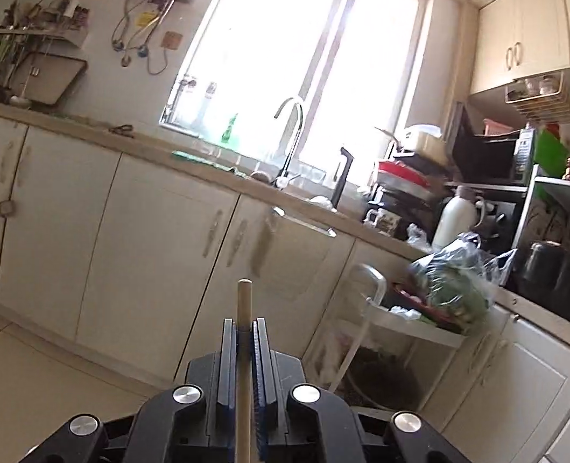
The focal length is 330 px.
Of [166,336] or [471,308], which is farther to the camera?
[166,336]

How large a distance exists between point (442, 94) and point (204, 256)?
1.474 m

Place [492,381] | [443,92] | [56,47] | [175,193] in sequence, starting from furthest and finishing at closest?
[443,92], [56,47], [175,193], [492,381]

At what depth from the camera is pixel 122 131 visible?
1.285 meters

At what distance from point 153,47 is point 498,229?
5.408 ft

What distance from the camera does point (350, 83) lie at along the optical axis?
154.5 centimetres

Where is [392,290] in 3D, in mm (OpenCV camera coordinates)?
(313, 165, 911)

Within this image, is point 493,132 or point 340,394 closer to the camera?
point 340,394

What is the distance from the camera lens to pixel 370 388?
0.897 meters

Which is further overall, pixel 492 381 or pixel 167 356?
pixel 167 356

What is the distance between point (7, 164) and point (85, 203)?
13.59 inches

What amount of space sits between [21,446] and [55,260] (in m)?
0.595

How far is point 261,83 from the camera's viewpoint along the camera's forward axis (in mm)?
1468

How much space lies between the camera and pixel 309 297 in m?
0.999

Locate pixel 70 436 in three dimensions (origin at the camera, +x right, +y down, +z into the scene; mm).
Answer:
(-47, 47, 53)

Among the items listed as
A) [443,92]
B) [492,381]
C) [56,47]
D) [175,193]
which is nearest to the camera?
[492,381]

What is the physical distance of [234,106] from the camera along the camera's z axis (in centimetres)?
145.7

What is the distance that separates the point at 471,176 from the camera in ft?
4.246

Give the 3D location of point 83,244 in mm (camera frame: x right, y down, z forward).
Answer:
(-611, 34, 880)

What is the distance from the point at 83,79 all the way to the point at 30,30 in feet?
1.364

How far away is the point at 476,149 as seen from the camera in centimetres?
132.2

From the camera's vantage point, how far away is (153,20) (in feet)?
4.085

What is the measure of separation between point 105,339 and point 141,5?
1.496 m
